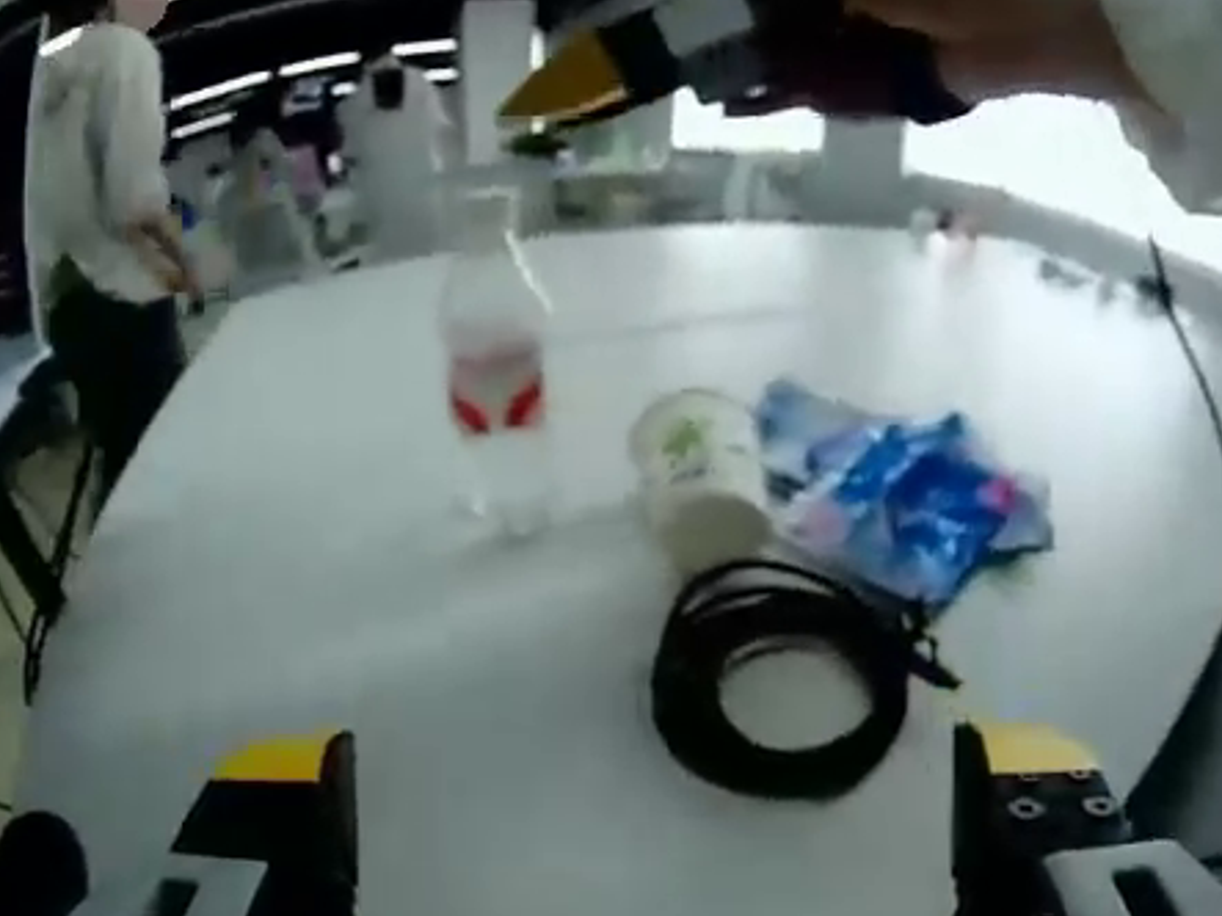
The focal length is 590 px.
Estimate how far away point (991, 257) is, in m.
1.194
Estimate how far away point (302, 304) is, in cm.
77.8
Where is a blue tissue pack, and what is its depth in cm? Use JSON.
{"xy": [900, 503], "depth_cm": 29.4}
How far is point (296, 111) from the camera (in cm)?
225.4
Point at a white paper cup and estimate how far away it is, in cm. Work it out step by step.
Location: (693, 442)
Opposite edges: (645, 493), (759, 462)
Span in the image = sqrt((759 - 645)**2 + (493 - 462)**2) = 118 px
Actual span ~ 5.7 cm
Distance from the camera = focal length * actual span / span in the image = 590 * 5.7 / 118 = 28.5 cm
